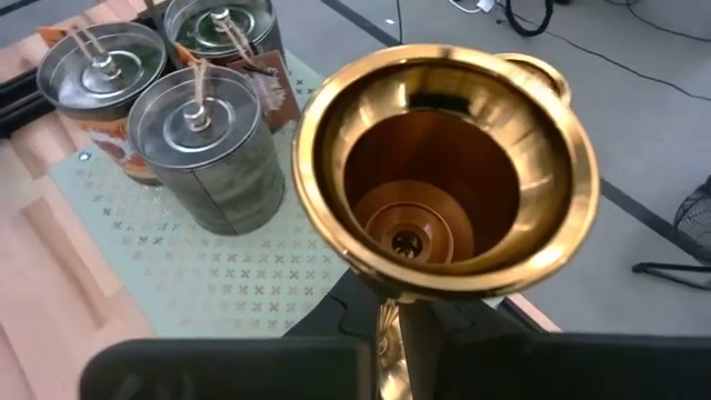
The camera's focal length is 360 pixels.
Quick one: is the round silver-lidded tin at [203, 145] under 4cm wide? Return a boolean.

false

what length is the round silver-lidded tin at [203, 145]

11.2cm

depth of the round silver-lidded tin at [203, 145]

19.9cm

